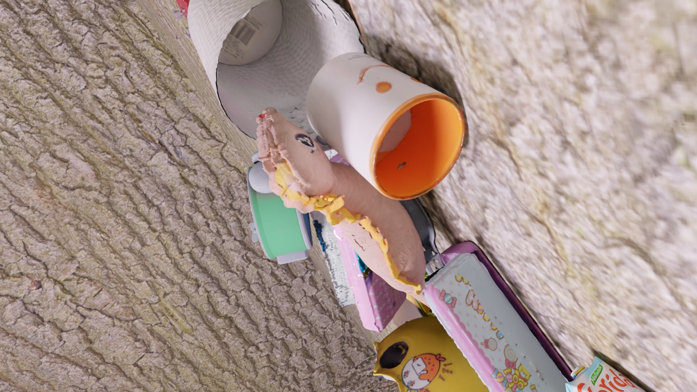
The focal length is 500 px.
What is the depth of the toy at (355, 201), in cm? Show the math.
Endpoints: (263, 110), (427, 304)
True span: about 22.8 cm
Span in pixels = sqrt((427 - 263)^2 + (304 - 110)^2) = 254 px
Depth = focal length * true span / span in pixels = 500 * 22.8 / 254 = 44.9 cm
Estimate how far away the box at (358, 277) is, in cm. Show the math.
Endpoints: (310, 213), (403, 304)
True span: about 16.4 cm
Span in pixels = sqrt((403 - 310)^2 + (304 - 213)^2) = 130 px
Depth = focal length * true span / span in pixels = 500 * 16.4 / 130 = 63.1 cm
